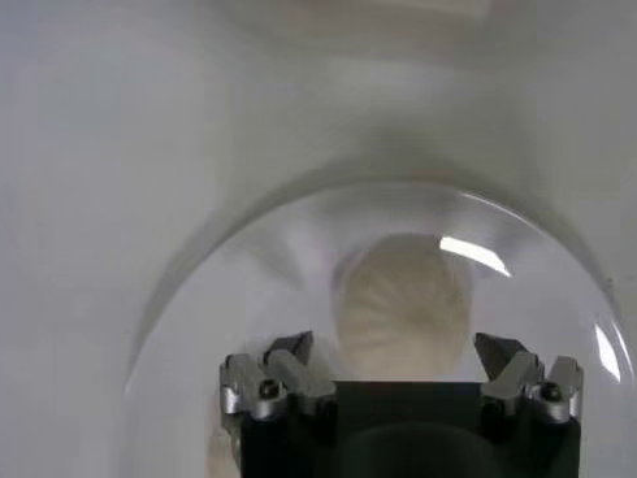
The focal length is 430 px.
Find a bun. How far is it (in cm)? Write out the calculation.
Pixel: (403, 311)
Opposite edges: (336, 307), (469, 307)
Size in the image = 469 - 336 = 133 px
Actual size ≈ 8.5 cm
Depth = focal length · actual size / size in the image = 430 · 8.5 / 133 = 27.5 cm
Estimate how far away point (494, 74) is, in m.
0.28
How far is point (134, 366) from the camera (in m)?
0.23
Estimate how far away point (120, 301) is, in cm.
24.9
